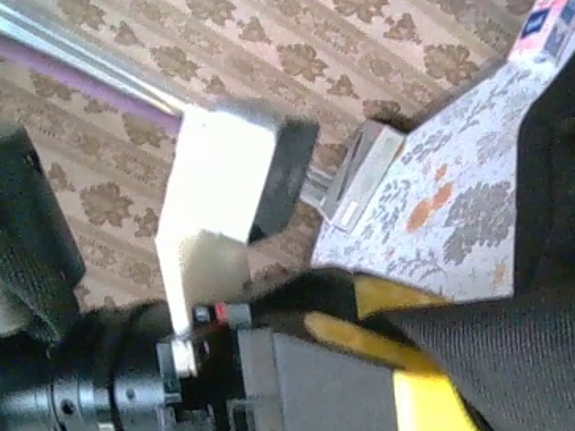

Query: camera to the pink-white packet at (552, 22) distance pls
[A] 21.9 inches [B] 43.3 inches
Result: [A]
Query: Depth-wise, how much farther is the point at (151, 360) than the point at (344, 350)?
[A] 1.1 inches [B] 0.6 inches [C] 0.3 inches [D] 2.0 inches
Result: [D]
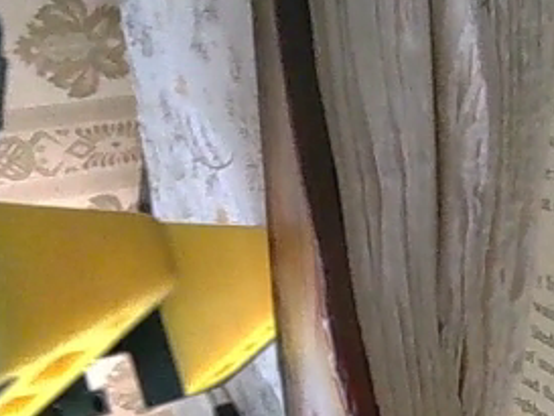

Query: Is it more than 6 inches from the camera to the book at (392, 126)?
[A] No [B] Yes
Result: [A]
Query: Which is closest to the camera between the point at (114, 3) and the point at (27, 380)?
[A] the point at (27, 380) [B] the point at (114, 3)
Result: [A]
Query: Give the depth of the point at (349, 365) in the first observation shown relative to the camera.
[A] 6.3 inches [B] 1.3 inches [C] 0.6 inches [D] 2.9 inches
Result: [A]
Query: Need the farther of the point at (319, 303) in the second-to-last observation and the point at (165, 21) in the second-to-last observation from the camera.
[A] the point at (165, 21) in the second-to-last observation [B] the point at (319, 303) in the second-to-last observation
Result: [A]
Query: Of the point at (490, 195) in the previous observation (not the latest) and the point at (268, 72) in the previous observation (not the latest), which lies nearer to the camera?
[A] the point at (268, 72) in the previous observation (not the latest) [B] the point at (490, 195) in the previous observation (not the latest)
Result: [B]
